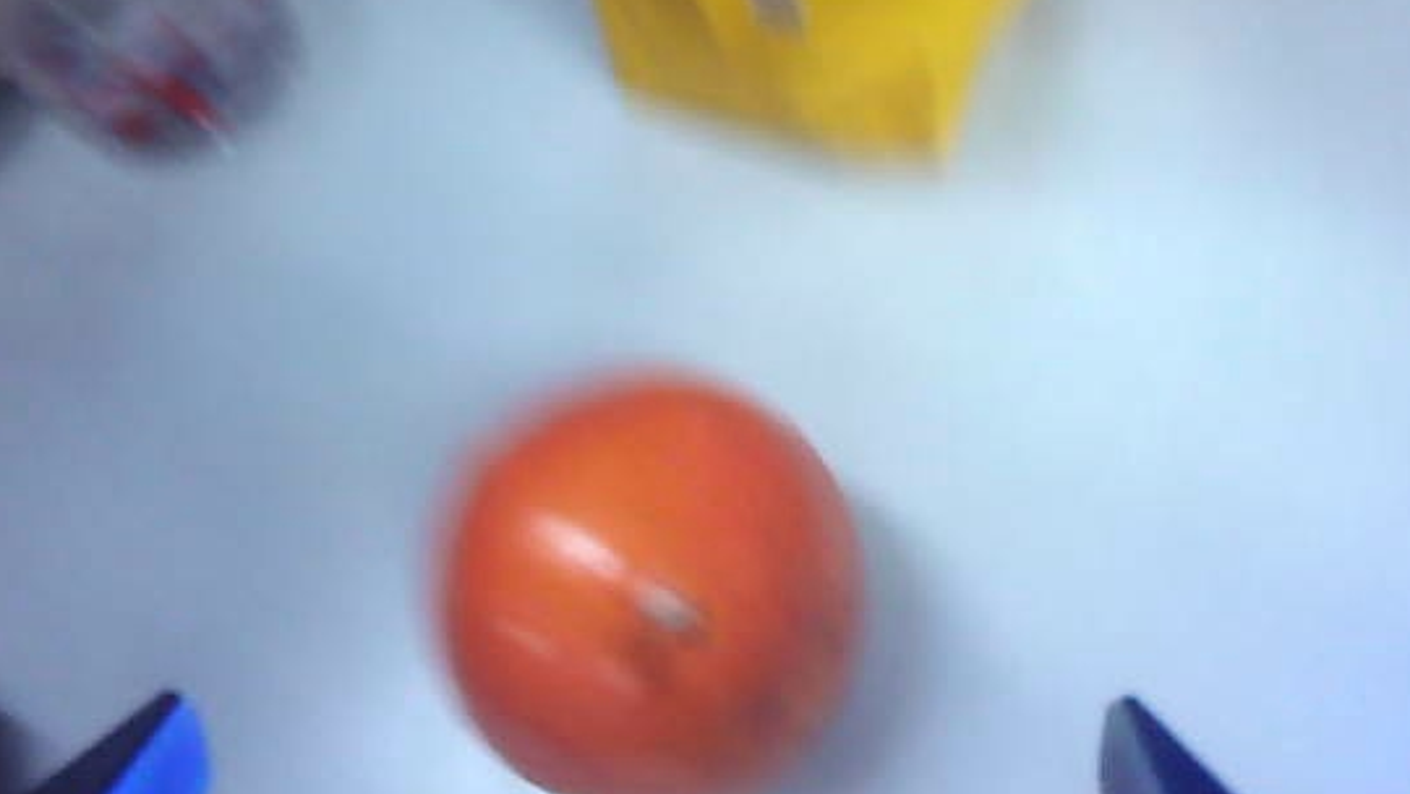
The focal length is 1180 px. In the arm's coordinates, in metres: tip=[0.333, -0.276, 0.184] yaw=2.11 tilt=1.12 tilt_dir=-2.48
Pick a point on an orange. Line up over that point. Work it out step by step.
Orange: pixel (648, 588)
Going straight down, the gripper lands: below the image
Gap right in the image ≈ -0.027 m
Gap up in the image ≈ 0.036 m
Image right, in the arm's axes = (cos(yaw), sin(yaw)) = (cos(2.11), sin(2.11)) = (-0.513, 0.858)
Image up, in the arm's axes = (-sin(yaw), cos(yaw)) = (-0.858, -0.513)
Move = gap right * image right + gap up * image up = -0.027 * (-0.513, 0.858) + 0.036 * (-0.858, -0.513) = (-0.017, -0.042) m
Target = tip + move = (0.333, -0.276) + (-0.017, -0.042) = (0.316, -0.318) m
Distance to move = sqrt((-0.017)^2 + (-0.042)^2) = 0.045 m
Lined up before moving (within 0.02 m)? 0.045 >= 0.02, so no
